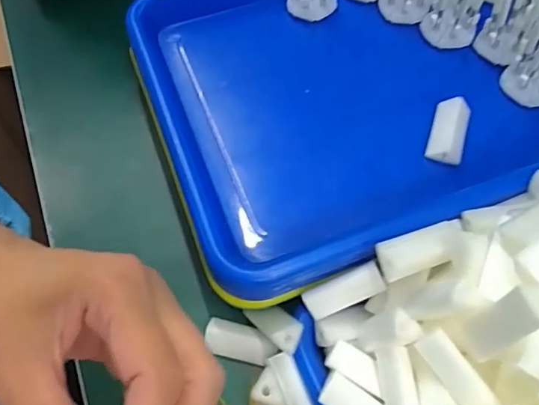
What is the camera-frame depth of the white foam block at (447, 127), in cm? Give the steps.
Opposite edges: (458, 96), (441, 163)
True size across the view ~ 4.6 cm
Size in pixels = sqrt((458 - 441)**2 + (163 - 96)**2) = 69 px
Focal length ~ 510 px
Depth = focal length * true size / size in pixels = 510 * 4.6 / 69 = 34.0 cm
